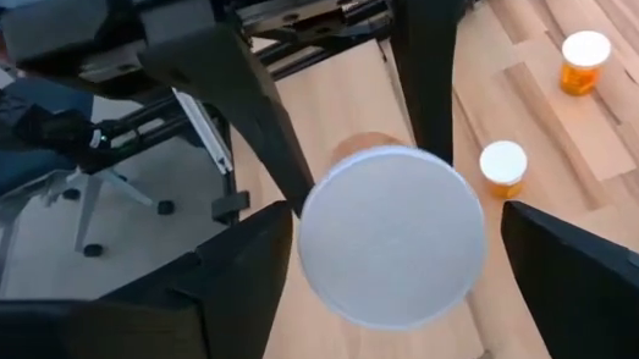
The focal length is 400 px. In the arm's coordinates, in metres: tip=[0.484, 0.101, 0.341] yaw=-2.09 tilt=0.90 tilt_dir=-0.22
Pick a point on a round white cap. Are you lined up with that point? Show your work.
Round white cap: at (585, 49)
Going straight down, the gripper lands at: (403, 215)
Error right in the picture ≈ 0.132 m
Error up in the picture ≈ 0.249 m
Picture right, in the arm's axes = (cos(yaw), sin(yaw)) = (cos(-2.09), sin(-2.09)) = (-0.496, -0.868)
Picture up, in the arm's axes = (-sin(yaw), cos(yaw)) = (0.868, -0.496)
Move = error right * picture right + error up * picture up = 0.132 * (-0.496, -0.868) + 0.249 * (0.868, -0.496) = (0.151, -0.238) m
Goal = tip + move = (0.484, 0.101) + (0.151, -0.238) = (0.635, -0.137) m
Length of the move = sqrt(0.151^2 + (-0.238)^2) = 0.282 m
Lined up (within 0.02 m)? 0.282 >= 0.02, so no
